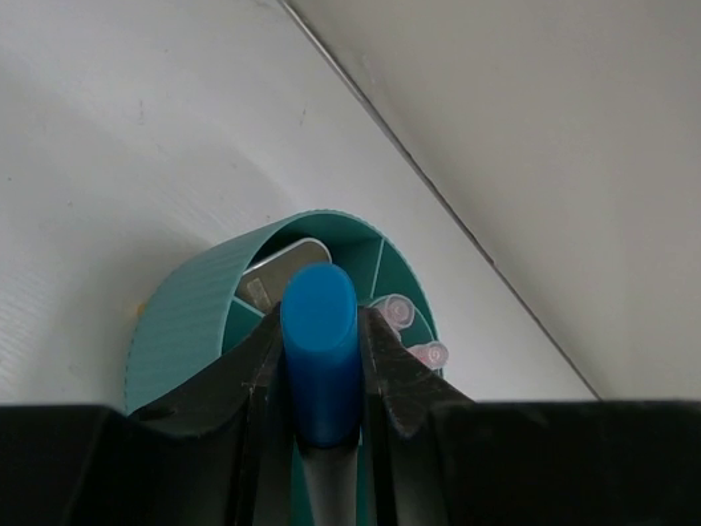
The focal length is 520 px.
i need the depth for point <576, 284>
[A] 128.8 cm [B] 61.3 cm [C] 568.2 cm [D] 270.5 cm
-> B
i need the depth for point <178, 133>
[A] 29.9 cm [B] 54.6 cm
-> A
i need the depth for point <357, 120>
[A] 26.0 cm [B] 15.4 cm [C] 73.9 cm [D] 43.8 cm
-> D
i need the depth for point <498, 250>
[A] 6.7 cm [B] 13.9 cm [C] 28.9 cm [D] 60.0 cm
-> D
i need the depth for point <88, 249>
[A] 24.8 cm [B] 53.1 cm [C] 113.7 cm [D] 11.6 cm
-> A
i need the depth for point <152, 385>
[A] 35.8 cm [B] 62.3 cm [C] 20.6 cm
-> C
